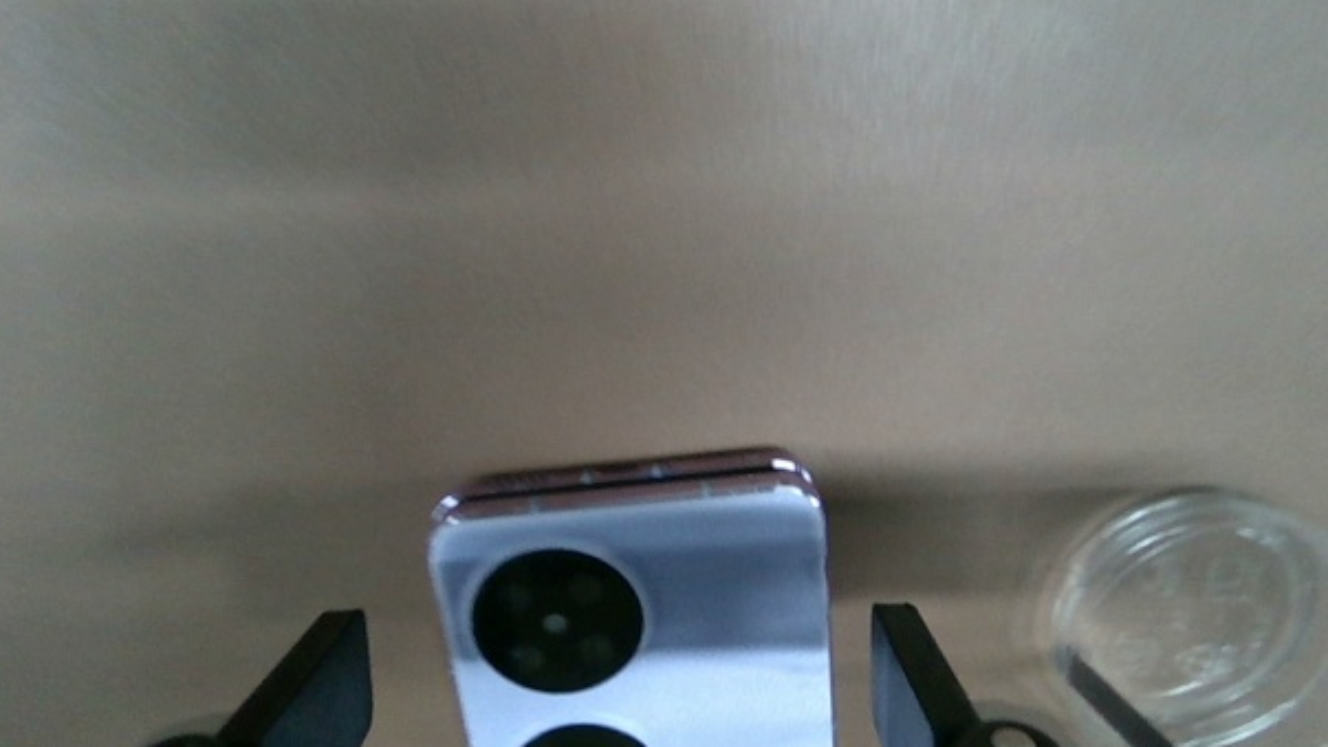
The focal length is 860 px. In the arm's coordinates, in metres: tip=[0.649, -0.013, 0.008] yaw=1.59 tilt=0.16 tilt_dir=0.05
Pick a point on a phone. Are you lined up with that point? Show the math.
Phone: at (635, 607)
Spot straight below the gripper: (622, 606)
Gap right in the image ≈ 0.002 m
Gap up in the image ≈ 0.000 m
Image right, in the arm's axes = (cos(yaw), sin(yaw)) = (cos(1.59), sin(1.59)) = (-0.019, 1.000)
Image up, in the arm's axes = (-sin(yaw), cos(yaw)) = (-1.000, -0.019)
Move = gap right * image right + gap up * image up = 0.002 * (-0.019, 1.000) + 0.000 * (-1.000, -0.019) = (0.000, 0.002) m
Target = tip + move = (0.649, -0.013) + (0.000, 0.002) = (0.649, -0.011) m
Distance to move = sqrt(0.000^2 + 0.002^2) = 0.002 m
Lined up (within 0.02 m)? 0.002 < 0.02, so yes
